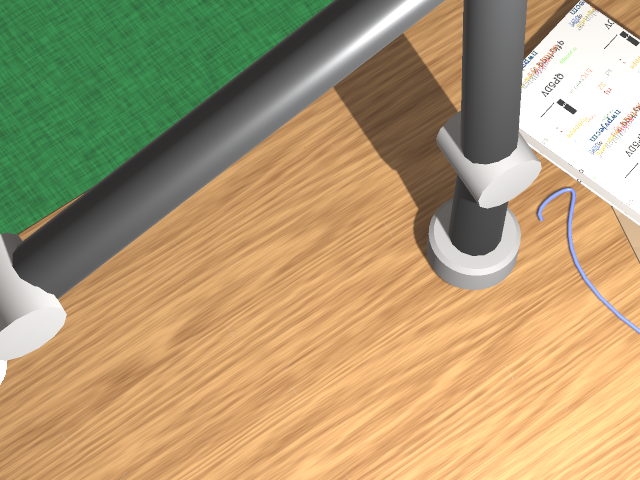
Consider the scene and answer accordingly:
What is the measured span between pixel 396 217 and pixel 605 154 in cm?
18.6

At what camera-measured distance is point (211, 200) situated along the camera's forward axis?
7.272 ft

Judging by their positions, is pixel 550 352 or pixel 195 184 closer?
pixel 195 184

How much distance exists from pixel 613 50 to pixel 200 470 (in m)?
0.522

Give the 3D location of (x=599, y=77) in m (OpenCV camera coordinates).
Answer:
(0.241, -0.140, 2.258)

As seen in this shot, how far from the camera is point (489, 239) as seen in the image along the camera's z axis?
2.138m

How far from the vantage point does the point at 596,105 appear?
2245 millimetres

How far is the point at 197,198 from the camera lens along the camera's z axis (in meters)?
2.217

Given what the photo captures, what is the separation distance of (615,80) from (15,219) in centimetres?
108.0

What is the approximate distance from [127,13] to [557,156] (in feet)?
3.784

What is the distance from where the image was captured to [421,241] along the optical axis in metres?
2.204

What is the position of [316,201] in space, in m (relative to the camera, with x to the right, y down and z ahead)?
(-0.003, -0.033, 2.219)

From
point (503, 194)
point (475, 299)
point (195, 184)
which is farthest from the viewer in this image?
point (475, 299)

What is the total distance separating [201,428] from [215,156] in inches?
17.56

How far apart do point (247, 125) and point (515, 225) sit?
500 mm

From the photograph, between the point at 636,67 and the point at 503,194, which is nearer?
the point at 503,194

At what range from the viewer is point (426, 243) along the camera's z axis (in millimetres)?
2203

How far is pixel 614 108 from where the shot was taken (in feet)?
7.362

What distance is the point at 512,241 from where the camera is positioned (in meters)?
2.167

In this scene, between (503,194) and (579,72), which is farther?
(579,72)

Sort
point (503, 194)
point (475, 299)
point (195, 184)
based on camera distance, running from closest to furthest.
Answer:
point (195, 184) < point (503, 194) < point (475, 299)

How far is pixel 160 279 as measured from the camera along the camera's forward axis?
2.181 metres

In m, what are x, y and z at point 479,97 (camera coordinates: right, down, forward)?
(0.117, -0.105, 1.925)
